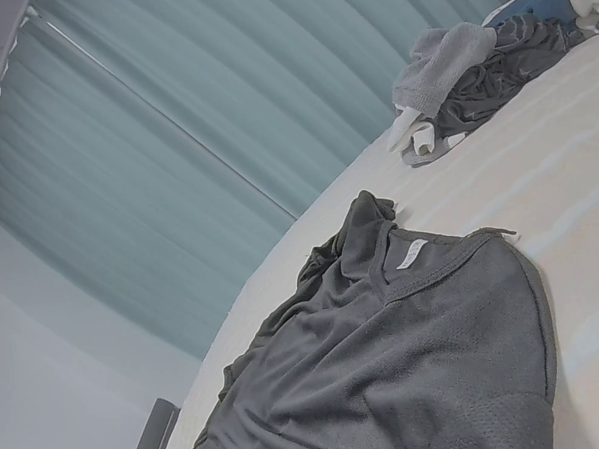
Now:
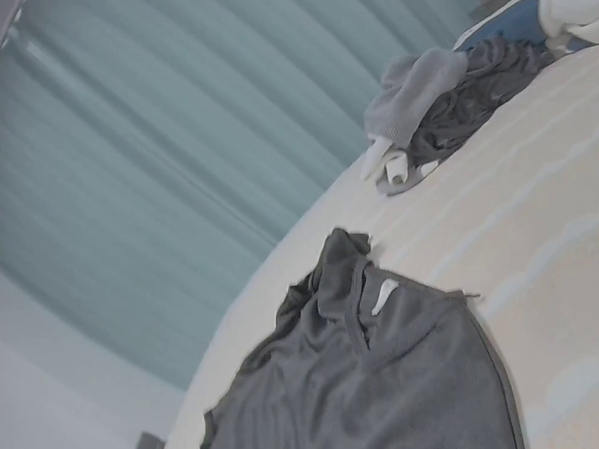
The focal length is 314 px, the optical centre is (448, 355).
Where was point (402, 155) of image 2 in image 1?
[429, 126]
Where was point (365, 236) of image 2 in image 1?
[391, 203]
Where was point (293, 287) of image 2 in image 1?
[316, 249]
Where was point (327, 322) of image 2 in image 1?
[350, 282]
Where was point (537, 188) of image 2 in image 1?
[566, 155]
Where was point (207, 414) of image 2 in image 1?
[226, 369]
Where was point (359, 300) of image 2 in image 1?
[383, 261]
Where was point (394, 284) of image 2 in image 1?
[423, 241]
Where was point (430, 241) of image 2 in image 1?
[457, 205]
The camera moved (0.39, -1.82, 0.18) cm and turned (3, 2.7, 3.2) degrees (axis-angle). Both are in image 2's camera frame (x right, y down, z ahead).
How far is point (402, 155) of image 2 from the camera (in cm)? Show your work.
Match in image 1: (429, 126)
Lens distortion: too large to triangulate
Estimated depth ≈ 36.5 cm
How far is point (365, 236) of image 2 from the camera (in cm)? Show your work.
Match in image 1: (391, 203)
Lens distortion: too large to triangulate
Estimated depth ≈ 37.1 cm
